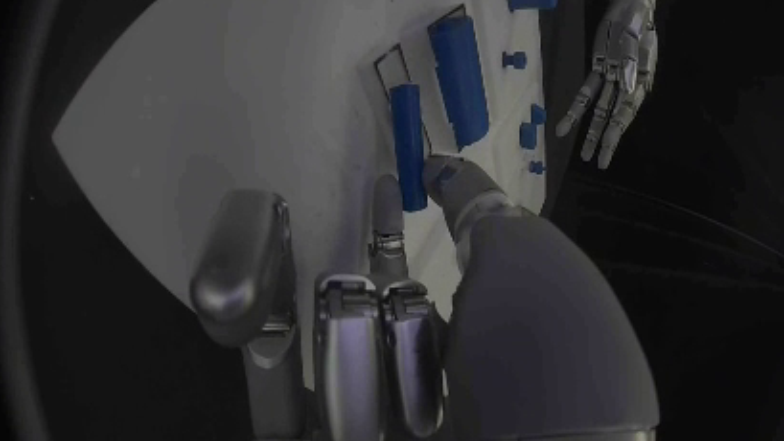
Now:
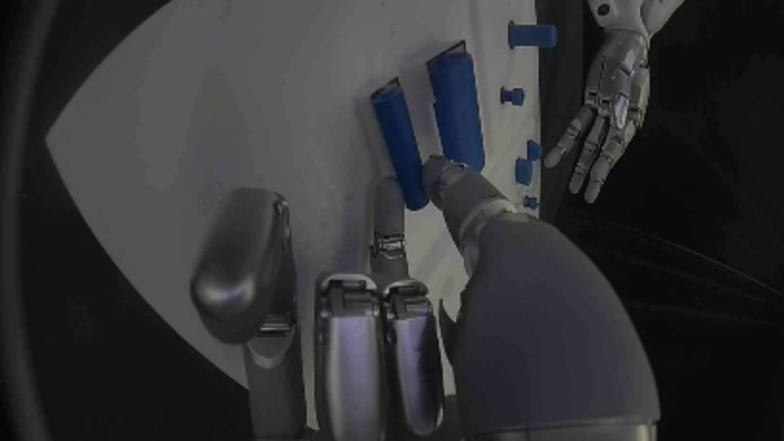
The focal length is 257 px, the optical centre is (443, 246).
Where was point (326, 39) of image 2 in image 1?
[324, 10]
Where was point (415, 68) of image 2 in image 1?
[415, 33]
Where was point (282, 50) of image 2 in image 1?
[280, 25]
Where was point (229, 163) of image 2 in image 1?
[232, 142]
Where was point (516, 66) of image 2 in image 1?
[517, 29]
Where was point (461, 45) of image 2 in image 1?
[460, 8]
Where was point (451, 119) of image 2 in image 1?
[454, 83]
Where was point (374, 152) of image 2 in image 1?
[378, 120]
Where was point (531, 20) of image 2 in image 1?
out of view
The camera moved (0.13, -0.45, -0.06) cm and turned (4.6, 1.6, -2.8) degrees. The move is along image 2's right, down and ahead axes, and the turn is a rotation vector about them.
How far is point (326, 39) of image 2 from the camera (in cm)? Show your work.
Match in image 1: (324, 10)
Lens distortion: too large to triangulate
Depth by eye ≈ 9.7 cm
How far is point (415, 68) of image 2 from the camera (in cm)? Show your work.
Match in image 1: (415, 33)
Lens distortion: too large to triangulate
Depth by eye ≈ 14.2 cm
